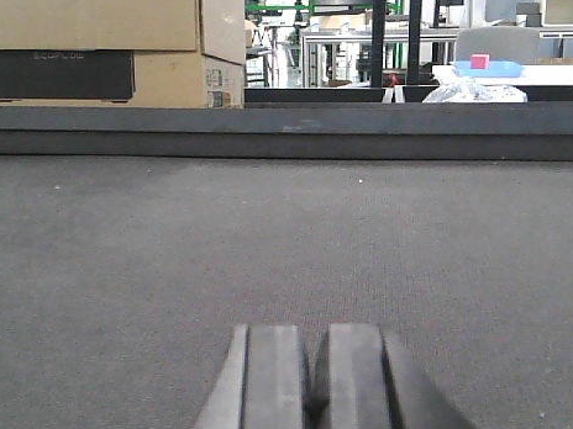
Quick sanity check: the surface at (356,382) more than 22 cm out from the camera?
no

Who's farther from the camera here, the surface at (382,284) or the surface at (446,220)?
the surface at (446,220)

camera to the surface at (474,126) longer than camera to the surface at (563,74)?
no

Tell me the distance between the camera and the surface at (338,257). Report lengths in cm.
57.5 cm

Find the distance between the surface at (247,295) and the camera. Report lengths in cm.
51.1 cm

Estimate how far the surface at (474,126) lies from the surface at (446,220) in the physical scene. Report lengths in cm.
25.7 cm

